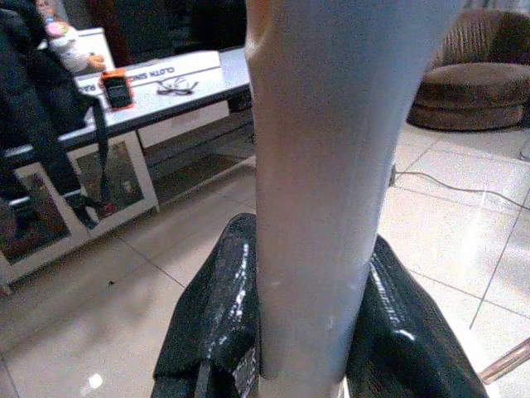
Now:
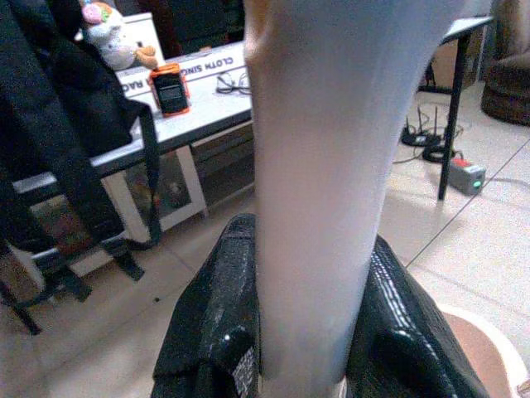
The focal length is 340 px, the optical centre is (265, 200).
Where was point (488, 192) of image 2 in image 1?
[399, 184]
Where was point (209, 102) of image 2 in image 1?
[151, 100]
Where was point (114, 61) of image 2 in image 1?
[71, 65]
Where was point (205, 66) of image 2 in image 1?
[150, 74]
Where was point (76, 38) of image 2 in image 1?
[40, 47]
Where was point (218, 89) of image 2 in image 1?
[159, 91]
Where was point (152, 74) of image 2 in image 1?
[102, 76]
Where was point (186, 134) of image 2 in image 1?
[131, 121]
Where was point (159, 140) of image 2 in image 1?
[108, 125]
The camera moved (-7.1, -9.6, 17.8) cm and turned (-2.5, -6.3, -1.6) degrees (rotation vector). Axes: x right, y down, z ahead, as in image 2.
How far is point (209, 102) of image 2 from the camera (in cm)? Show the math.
Same point in image 1: (151, 100)
Lens distortion: small
Corrected for the turn = (151, 100) rotated by (2.5, 6.3, 1.6) degrees = (193, 84)
Shift in y = 84 - 102 = -18 px
Pixels from centre = 84 - 200 = -116 px
Depth = (focal length * move down - pixels from centre * move ahead) / shift = (340 * (-9.6) - (-116) * 17.8) / (-18) = (-3264 - (-2064.8)) / (-18) = -1199.2 / (-18) = 66.6 cm
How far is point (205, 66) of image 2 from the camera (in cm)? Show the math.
Same point in image 1: (150, 74)
Lens distortion: small
Corrected for the turn = (150, 74) rotated by (2.5, 6.3, 1.6) degrees = (192, 58)
Shift in x = 192 - 205 = -13 px
Pixels from centre = 192 - 265 = -73 px
Depth = (focal length * move right - pixels from centre * move ahead) / shift = (340 * (-7.1) - (-73) * 17.8) / (-13) = (-2414 - (-1299.4)) / (-13) = -1114.6 / (-13) = 85.7 cm
